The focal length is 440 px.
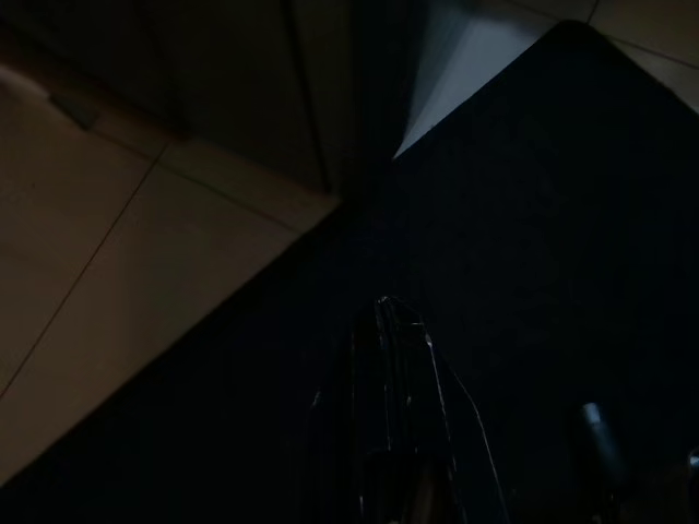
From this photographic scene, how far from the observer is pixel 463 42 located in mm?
817

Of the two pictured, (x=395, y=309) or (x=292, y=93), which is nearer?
(x=395, y=309)

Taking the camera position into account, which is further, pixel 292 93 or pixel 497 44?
pixel 497 44

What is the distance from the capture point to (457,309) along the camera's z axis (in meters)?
0.696

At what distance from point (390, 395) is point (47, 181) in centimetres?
98.4

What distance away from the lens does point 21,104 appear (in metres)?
0.873

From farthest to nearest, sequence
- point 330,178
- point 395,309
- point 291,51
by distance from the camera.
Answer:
point 330,178, point 291,51, point 395,309

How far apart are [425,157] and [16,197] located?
78.3cm

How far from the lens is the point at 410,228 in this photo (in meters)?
0.735

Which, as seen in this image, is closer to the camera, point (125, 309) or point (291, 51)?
point (291, 51)

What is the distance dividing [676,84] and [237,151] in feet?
2.656

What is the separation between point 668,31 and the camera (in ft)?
2.696

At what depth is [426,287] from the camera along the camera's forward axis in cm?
70.9

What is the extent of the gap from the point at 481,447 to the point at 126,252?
0.843 metres

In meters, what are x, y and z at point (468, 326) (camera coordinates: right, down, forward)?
(0.177, 0.099, 0.689)

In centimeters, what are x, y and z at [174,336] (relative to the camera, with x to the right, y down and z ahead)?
(-31.0, 12.5, 74.3)

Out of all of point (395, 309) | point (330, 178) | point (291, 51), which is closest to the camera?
point (395, 309)

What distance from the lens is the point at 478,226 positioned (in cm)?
72.6

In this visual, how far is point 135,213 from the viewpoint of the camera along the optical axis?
0.804 m

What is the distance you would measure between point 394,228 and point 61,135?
2.244ft

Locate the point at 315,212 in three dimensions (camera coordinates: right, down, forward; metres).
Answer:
(-0.070, -0.090, 0.768)

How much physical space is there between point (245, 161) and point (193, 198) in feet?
0.384

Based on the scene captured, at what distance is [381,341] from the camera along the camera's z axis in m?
0.083
